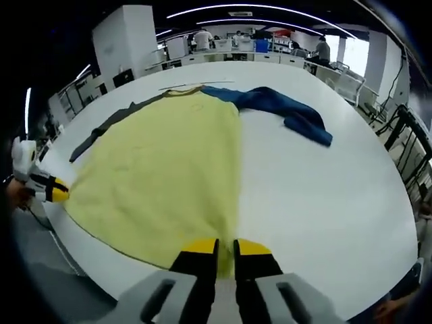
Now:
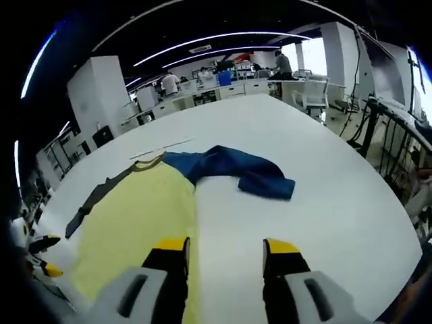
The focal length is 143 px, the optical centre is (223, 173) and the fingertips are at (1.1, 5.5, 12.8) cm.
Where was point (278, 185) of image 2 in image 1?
[319, 132]
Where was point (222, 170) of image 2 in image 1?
[267, 107]
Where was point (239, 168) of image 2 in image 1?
[286, 108]
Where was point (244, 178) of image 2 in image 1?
[290, 117]
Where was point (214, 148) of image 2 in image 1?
[259, 88]
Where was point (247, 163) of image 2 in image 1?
[294, 105]
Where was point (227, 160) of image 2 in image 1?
[273, 99]
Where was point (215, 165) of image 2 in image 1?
[261, 101]
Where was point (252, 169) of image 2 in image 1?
[299, 112]
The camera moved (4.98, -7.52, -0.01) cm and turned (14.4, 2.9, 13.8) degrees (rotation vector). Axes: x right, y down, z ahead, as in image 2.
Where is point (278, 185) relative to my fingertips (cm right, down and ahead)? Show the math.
Match in image 1: (319, 132)
Lens distortion: too large to triangulate
Estimated depth ≈ 22.3 cm
Right of the camera ≈ 8.9 cm
Down from the camera ≈ 2.1 cm
From the fingertips = (right, down, depth) − fingertips = (8.9, 2.1, 22.3) − (1.1, 5.5, 12.8) = (7.8, -3.4, 9.5) cm
Would closing now pinch that exact spot? no
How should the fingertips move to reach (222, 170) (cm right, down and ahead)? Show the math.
Match in image 1: (267, 107)
Lens distortion: too large to triangulate
Estimated depth ≈ 28.5 cm
Right of the camera = (x − centre x) × depth ÷ focal length = (222 − 223) × 28.5 ÷ 143 = -0.2 cm
Down from the camera = (y − centre y) × depth ÷ focal length = (170 − 173) × 28.5 ÷ 143 = -0.6 cm
From the fingertips = (right, down, depth) − fingertips = (-0.2, -0.6, 28.5) − (1.1, 5.5, 12.8) = (-1.3, -6.1, 15.7) cm
Would closing now pinch that exact spot? no
